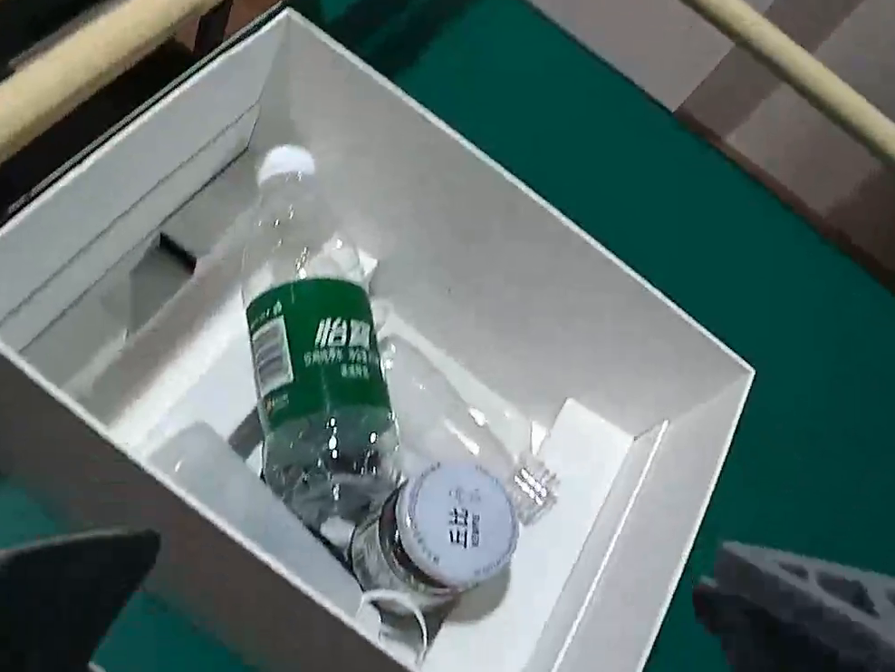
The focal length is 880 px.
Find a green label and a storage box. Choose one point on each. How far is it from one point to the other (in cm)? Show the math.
Green label: pixel (314, 355), depth ≈ 39.0 cm
Storage box: pixel (89, 342), depth ≈ 40.8 cm
Offset across the image ≈ 10.9 cm
Depth offset = 40.8 − 39.0 = 1.8 cm
Total distance = √(offset across the image² + depth offset²) = √(10.9² + 1.8²) = 11.0 cm
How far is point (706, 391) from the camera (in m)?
0.440
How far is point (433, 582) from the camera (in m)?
0.380
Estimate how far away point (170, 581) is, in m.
0.373
